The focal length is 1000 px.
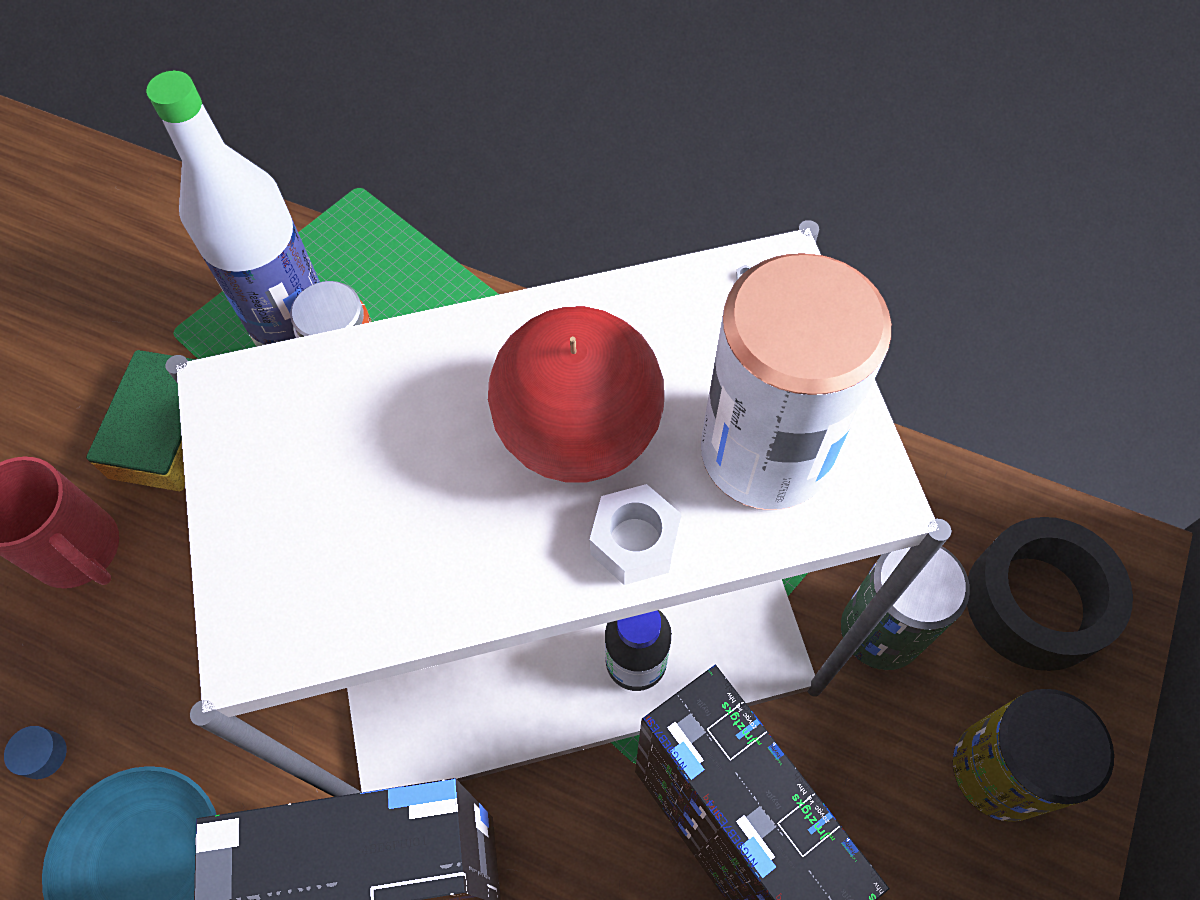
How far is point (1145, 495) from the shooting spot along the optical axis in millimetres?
1523

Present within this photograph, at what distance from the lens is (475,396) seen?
1.701 ft

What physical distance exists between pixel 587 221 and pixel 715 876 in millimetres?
1284

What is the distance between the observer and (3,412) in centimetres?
90.4

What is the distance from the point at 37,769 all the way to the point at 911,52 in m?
1.861

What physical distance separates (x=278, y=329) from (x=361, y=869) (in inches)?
18.77

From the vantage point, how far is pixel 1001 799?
69.3cm

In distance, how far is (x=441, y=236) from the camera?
1.756 metres

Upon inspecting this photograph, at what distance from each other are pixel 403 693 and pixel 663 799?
0.704 ft

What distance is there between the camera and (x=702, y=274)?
1.806ft

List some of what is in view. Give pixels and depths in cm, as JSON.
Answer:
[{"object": "cylinder", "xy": [35, 752], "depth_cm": 75.1}, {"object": "sponge", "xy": [142, 427], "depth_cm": 84.9}]

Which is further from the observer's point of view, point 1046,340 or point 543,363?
point 1046,340

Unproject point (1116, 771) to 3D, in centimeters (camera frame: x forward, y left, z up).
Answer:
(75.5, -38.8, -24.2)

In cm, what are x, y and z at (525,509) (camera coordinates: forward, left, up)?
(49.0, 3.6, -2.9)

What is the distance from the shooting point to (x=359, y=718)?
0.763 m

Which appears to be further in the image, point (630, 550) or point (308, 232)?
point (308, 232)

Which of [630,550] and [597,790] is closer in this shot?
[630,550]

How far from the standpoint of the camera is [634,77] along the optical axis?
1.918 m
